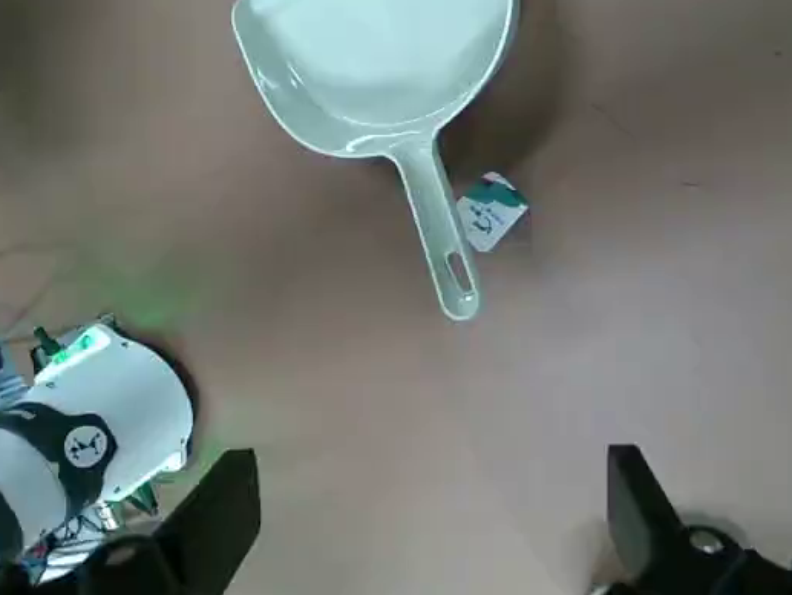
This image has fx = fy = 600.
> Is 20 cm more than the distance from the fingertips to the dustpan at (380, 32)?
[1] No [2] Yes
[1]
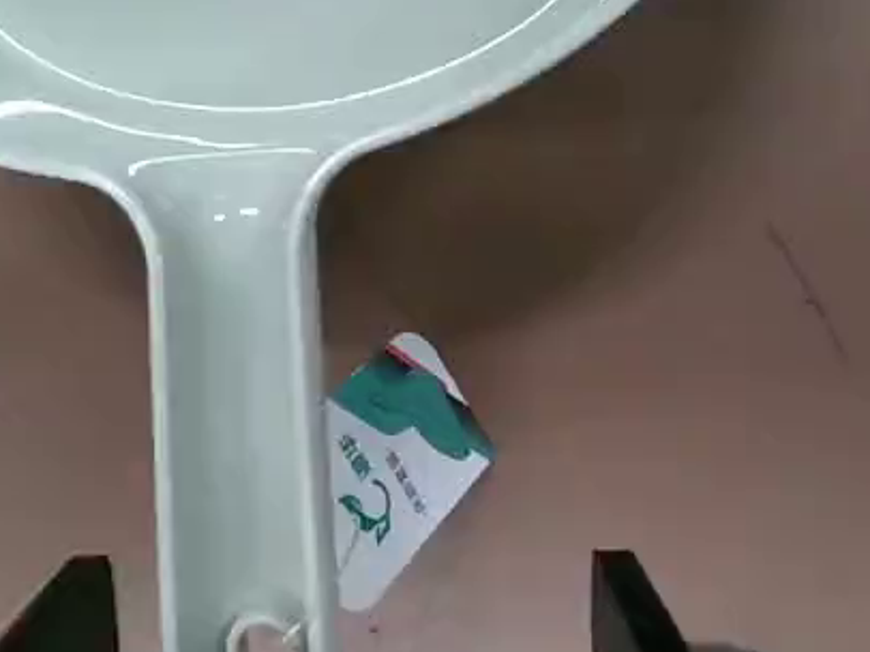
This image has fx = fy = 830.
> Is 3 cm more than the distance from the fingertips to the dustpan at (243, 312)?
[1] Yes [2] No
[2]
